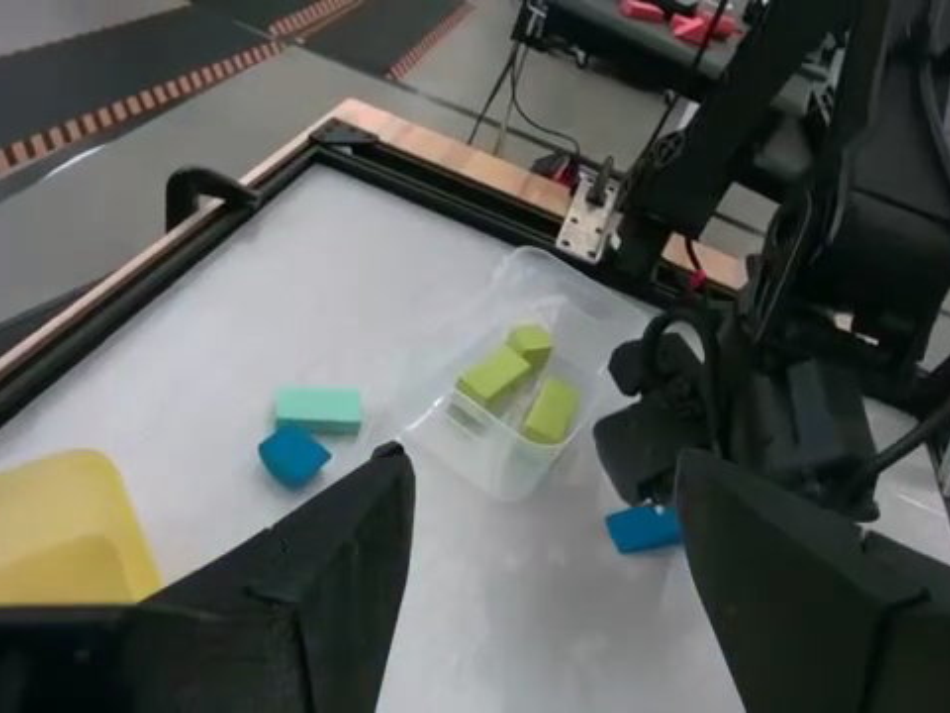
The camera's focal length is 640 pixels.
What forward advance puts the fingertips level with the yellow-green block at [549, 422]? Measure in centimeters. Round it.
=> 34
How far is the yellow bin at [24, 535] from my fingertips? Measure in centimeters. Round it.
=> 37
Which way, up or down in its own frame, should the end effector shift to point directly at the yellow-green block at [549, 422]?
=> down
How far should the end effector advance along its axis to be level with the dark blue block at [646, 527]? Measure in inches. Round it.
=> 12
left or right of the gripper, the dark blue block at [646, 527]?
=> right
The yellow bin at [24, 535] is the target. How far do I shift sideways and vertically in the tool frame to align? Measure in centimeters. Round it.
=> left by 27, down by 16
